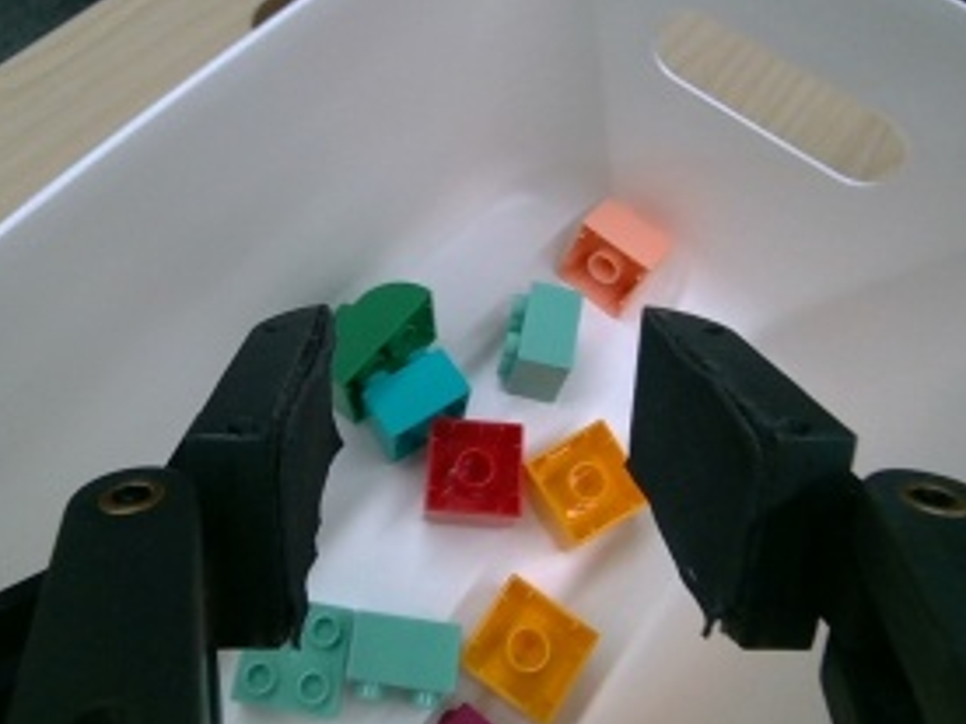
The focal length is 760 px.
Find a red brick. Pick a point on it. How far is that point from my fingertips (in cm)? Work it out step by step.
Where the fingertips would meet: at (487, 382), depth ≈ 11.4 cm
Red brick: at (477, 470), depth ≈ 25.4 cm
Ahead = object depth - fingertip depth = 25.4 - 11.4 = 14.0 cm
Right of the fingertips ≈ 0.9 cm
Down from the fingertips ≈ 3.9 cm
Distance = √(ahead² + right² + down²) = √(14.0² + 0.9² + 3.9²) = 14.6 cm
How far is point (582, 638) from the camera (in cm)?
23.2
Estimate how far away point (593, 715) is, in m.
0.240
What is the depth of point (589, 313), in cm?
30.5
